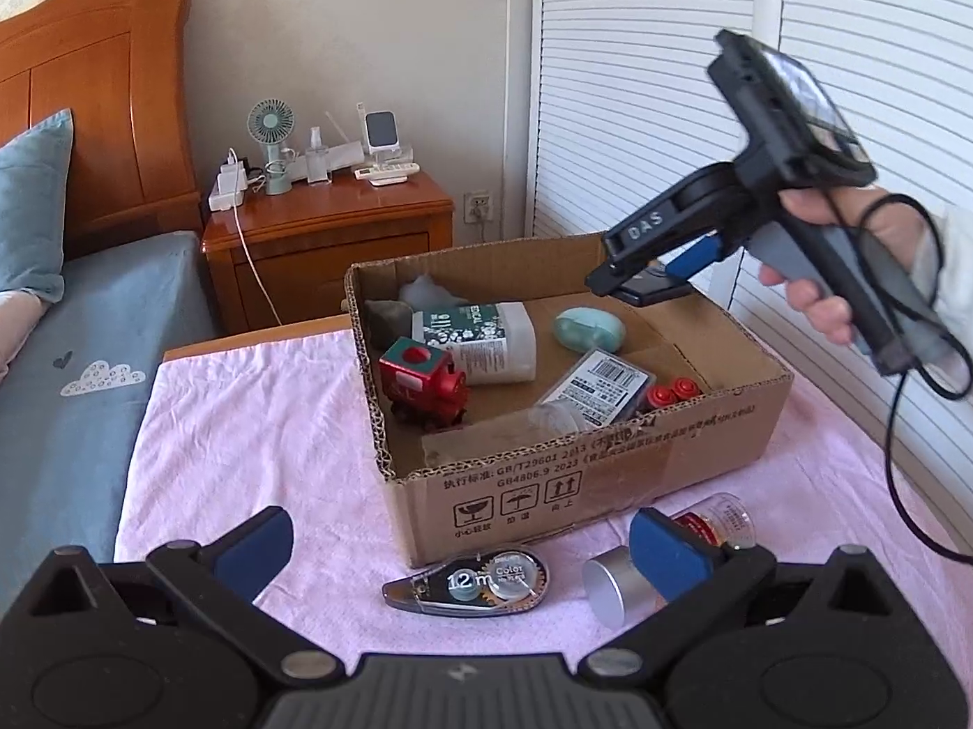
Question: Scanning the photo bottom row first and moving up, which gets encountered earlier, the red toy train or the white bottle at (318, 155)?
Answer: the red toy train

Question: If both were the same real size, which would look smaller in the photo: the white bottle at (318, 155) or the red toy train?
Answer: the white bottle

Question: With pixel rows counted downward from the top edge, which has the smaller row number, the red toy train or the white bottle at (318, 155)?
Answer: the white bottle

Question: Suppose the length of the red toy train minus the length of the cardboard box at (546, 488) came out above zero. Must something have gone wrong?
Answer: yes

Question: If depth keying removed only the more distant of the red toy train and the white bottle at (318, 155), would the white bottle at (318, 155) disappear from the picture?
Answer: yes

